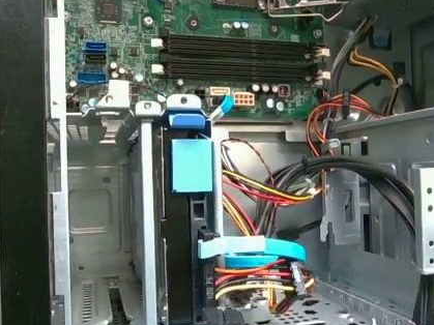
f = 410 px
How far apart, point to point, are the point at [156, 127] and the disk at pixel [182, 246]? Give it in m. Answer in JSON.
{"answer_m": 0.060}

The disk at pixel [182, 246] or the point at [8, 306], farther from camera? Answer in JSON.
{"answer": "disk at pixel [182, 246]"}

please estimate depth for the point at [247, 248]
Give it in m. Answer in JSON.
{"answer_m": 0.200}

Estimate, in the real 3D scene, the distance from the point at [150, 26] to the point at [115, 153]. Give it in m. Answer in JSON.
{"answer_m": 0.109}

Find out if the point at [115, 153] is farther than 0.7 m from the camera
Answer in JSON.
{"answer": false}

Of the point at [230, 274] and the point at [150, 26], is the latter farther from the camera? Answer in JSON.
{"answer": true}

What's the length of the vector from the point at [247, 248] to the point at [8, 306]? Give it in m. Answer in JSON.
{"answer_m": 0.107}

Which of the point at [44, 255] and the point at [156, 127] is the camera farther from? Answer in JSON.
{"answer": "point at [156, 127]"}

